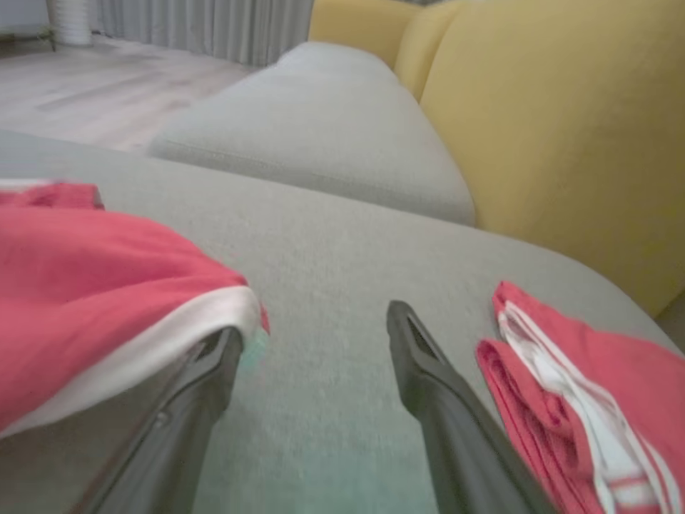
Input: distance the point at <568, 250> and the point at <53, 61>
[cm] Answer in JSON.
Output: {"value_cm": 288.4}
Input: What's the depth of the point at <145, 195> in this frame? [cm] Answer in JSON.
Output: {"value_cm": 27.9}
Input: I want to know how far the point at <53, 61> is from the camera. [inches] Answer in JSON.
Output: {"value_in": 81.4}
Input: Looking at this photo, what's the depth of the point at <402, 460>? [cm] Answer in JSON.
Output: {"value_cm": 15.4}
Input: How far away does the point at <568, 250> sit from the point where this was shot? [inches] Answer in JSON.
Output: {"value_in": 21.0}
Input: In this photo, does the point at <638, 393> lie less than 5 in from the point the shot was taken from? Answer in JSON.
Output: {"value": false}
